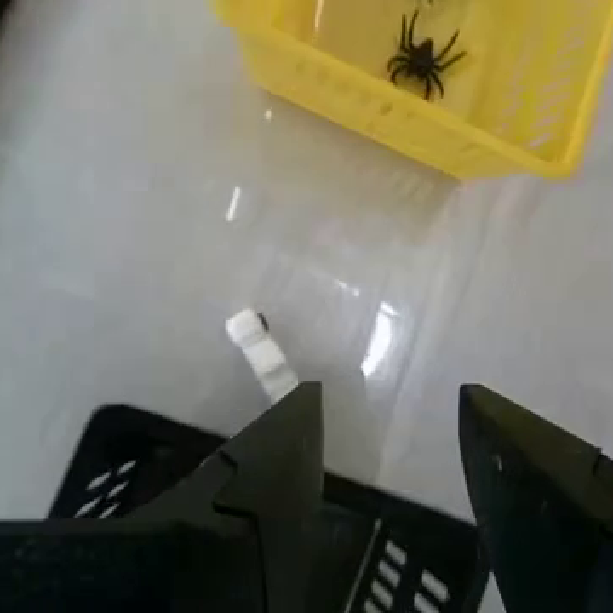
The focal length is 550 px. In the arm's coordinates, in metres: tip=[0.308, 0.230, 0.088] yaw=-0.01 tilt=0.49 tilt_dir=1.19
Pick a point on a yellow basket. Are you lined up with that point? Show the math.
Yellow basket: at (326, 33)
Going straight down, the gripper lands at: (325, 390)
Gap right in the image ≈ -0.001 m
Gap up in the image ≈ 0.130 m
Image right, in the arm's axes = (cos(yaw), sin(yaw)) = (cos(-0.01), sin(-0.01)) = (1.000, -0.010)
Image up, in the arm's axes = (-sin(yaw), cos(yaw)) = (0.010, 1.000)
Move = gap right · image right + gap up · image up = -0.001 · (1.000, -0.010) + 0.130 · (0.010, 1.000) = (0.000, 0.130) m
Goal = tip + move = (0.308, 0.230) + (0.000, 0.130) = (0.308, 0.360) m
Distance to move = √(0.000² + 0.130²) = 0.130 m
Lined up (within 0.02 m)? 0.130 ≥ 0.02, so no
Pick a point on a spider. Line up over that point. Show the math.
Spider: at (416, 62)
Going straight down, the gripper lands at: (325, 390)
Gap right in the image ≈ 0.034 m
Gap up in the image ≈ 0.123 m
Image right, in the arm's axes = (cos(yaw), sin(yaw)) = (cos(-0.01), sin(-0.01)) = (1.000, -0.010)
Image up, in the arm's axes = (-sin(yaw), cos(yaw)) = (0.010, 1.000)
Move = gap right · image right + gap up · image up = 0.034 · (1.000, -0.010) + 0.123 · (0.010, 1.000) = (0.035, 0.123) m
Goal = tip + move = (0.308, 0.230) + (0.035, 0.123) = (0.343, 0.353) m
Distance to move = √(0.035² + 0.123²) = 0.128 m
Lined up to begin with (within 0.02 m)? 0.128 ≥ 0.02, so no
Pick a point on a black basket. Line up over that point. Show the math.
Black basket: at (401, 562)
Going straight down, the gripper lands at: (325, 390)
Gap right in the image ≈ 0.022 m
Gap up in the image ≈ -0.055 m
Image right, in the arm's axes = (cos(yaw), sin(yaw)) = (cos(-0.01), sin(-0.01)) = (1.000, -0.010)
Image up, in the arm's axes = (-sin(yaw), cos(yaw)) = (0.010, 1.000)
Move = gap right · image right + gap up · image up = 0.022 · (1.000, -0.010) + (-0.055) · (0.010, 1.000) = (0.021, -0.055) m
Goal = tip + move = (0.308, 0.230) + (0.021, -0.055) = (0.329, 0.175) m
Distance to move = √(0.021² + (-0.055)²) = 0.059 m
Lined up to begin with (within 0.02 m)? 0.059 ≥ 0.02, so no
